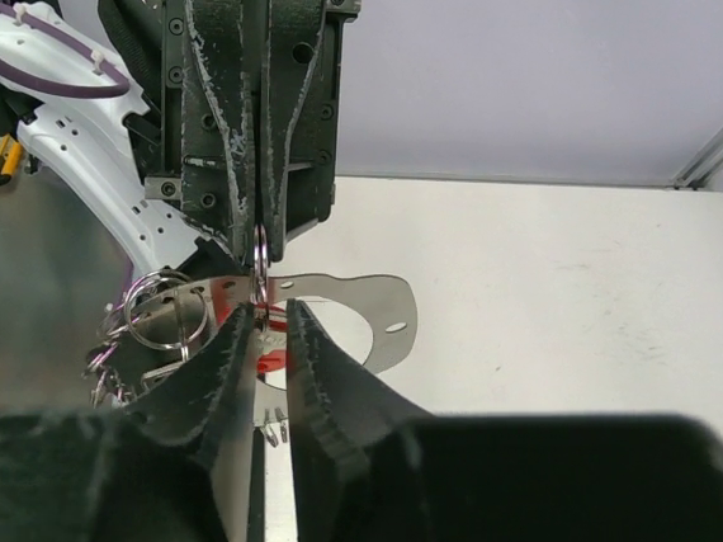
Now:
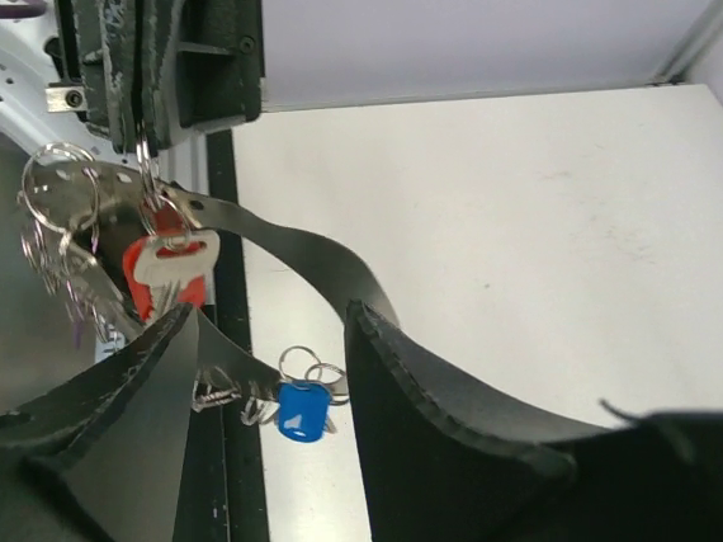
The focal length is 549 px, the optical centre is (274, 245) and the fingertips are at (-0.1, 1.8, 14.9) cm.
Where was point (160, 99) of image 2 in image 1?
[278, 222]
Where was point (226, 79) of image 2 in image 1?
[303, 186]
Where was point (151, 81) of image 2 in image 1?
[272, 207]
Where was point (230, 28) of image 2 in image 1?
[312, 144]
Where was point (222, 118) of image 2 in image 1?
[303, 223]
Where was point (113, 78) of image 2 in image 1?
[239, 201]
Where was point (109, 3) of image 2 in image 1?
[233, 133]
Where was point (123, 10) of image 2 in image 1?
[245, 141]
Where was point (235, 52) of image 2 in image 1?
[314, 164]
